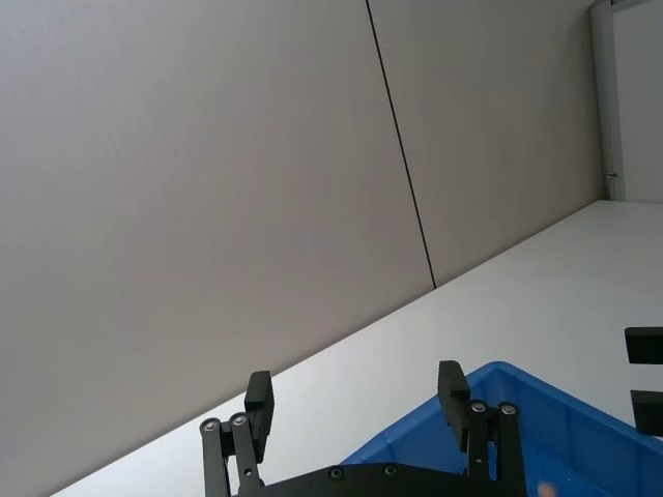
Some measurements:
### Find the distance between the spot at pixel (565, 97) and the spot at pixel (503, 22).
a: 30 cm
b: 47 cm
c: 19 cm
d: 12 cm
c: 19 cm

### Give the depth of the spot at pixel (119, 20) relative to the camera.
a: 42 cm
b: 81 cm
c: 159 cm
a: 42 cm

### Quick one: depth of the spot at pixel (296, 127)?
a: 52 cm
b: 28 cm
a: 52 cm

### Quick one: the spot at pixel (565, 97) or the spot at pixel (404, 81), which is farther out from the camera?
a: the spot at pixel (565, 97)
b: the spot at pixel (404, 81)
a: the spot at pixel (565, 97)

### How far does the spot at pixel (503, 22) lie from the point of view of this shot?
a: 62 cm
b: 120 cm
a: 62 cm

### Tell me the distance from the viewpoint to the spot at pixel (341, 92).
a: 28 cm
b: 15 cm
c: 54 cm
c: 54 cm

### What is the direct line distance between the spot at pixel (119, 20) and the spot at pixel (341, 92)?
a: 26 cm
b: 39 cm
a: 26 cm

